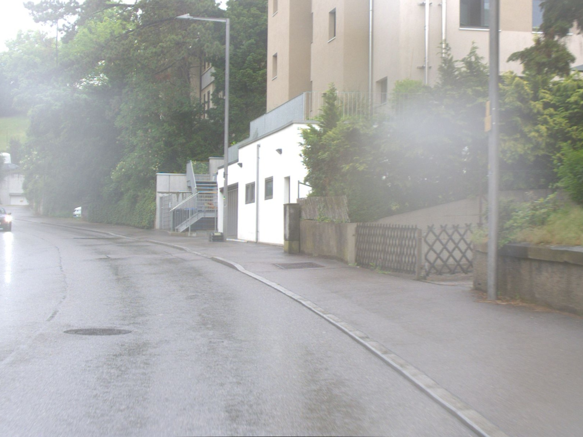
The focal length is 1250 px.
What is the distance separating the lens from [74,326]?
15304 millimetres

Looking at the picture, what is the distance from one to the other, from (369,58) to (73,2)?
106 ft

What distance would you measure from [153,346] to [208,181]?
4992 cm

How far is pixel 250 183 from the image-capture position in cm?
4642

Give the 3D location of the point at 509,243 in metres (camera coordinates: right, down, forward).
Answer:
(3.02, 0.34, 17.34)

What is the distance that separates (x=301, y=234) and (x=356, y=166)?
6.52 meters

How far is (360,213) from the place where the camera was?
27.5 meters

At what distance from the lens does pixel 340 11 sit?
45131mm

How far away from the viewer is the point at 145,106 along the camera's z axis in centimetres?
6530

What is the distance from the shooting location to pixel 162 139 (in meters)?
64.2

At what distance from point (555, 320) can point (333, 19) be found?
32396 millimetres

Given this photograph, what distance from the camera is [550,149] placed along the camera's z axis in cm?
2652

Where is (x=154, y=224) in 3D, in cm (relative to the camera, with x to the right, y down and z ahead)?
(-706, 33, 6433)

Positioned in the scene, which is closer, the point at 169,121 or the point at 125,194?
the point at 169,121

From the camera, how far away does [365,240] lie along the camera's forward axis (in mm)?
27276

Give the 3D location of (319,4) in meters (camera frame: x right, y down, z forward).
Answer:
(1.15, -8.84, 51.93)

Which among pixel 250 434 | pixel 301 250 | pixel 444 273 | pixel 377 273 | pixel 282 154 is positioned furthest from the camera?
pixel 282 154

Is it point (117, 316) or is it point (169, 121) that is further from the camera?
point (169, 121)

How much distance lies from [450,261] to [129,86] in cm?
5070

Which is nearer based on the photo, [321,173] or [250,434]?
[250,434]

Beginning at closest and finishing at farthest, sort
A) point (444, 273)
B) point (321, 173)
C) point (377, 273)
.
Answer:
point (444, 273), point (377, 273), point (321, 173)

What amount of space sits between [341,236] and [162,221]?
35043 mm

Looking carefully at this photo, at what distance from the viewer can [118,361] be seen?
1201 cm
